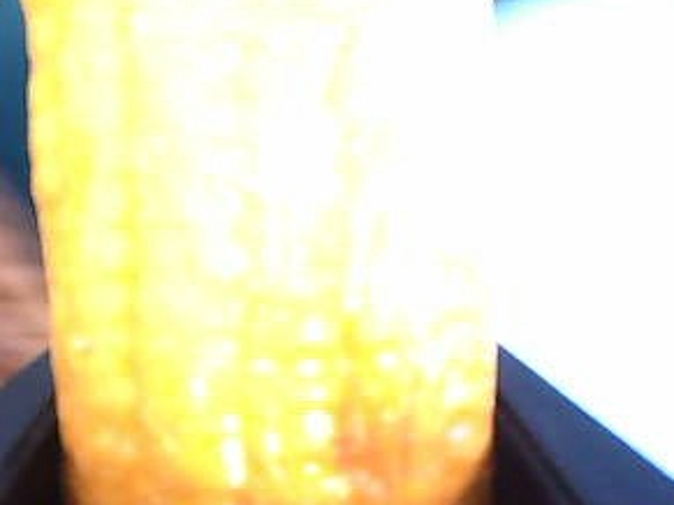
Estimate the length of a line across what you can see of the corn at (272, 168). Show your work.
True span ≈ 3.8 cm
Edges: (34, 170), (479, 168)
Apparent span = √((479 − 34)² + (170 − 168)²) = 445 px
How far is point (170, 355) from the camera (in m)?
0.081
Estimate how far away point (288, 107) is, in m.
0.082
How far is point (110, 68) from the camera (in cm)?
8.4
